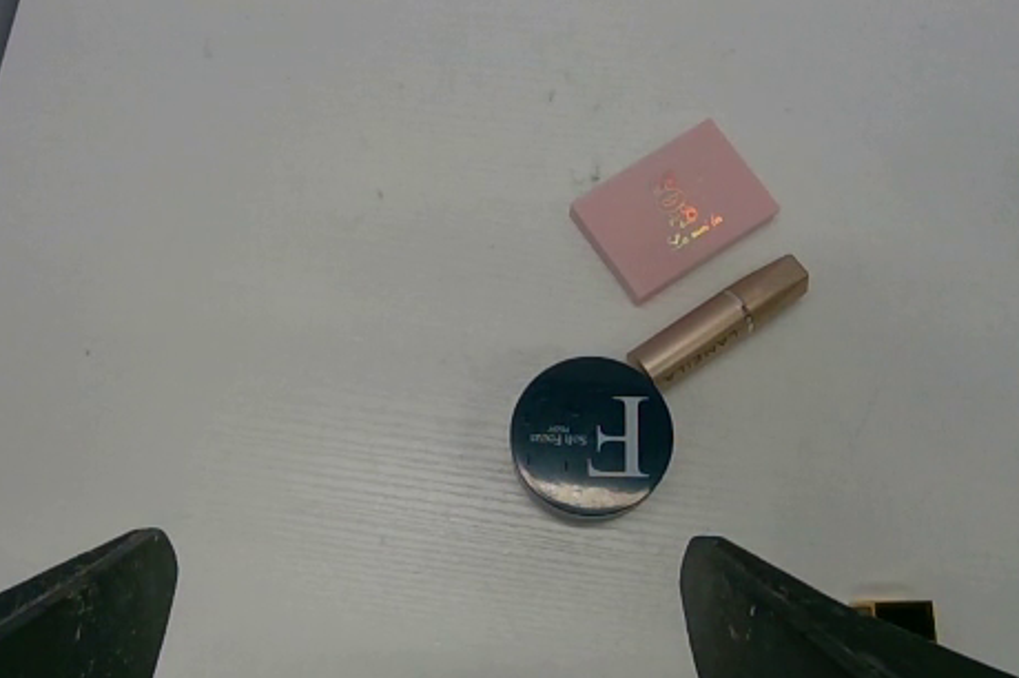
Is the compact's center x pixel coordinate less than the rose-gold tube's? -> yes
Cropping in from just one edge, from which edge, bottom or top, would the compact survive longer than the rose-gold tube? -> top
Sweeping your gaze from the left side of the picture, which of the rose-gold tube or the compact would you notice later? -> the rose-gold tube
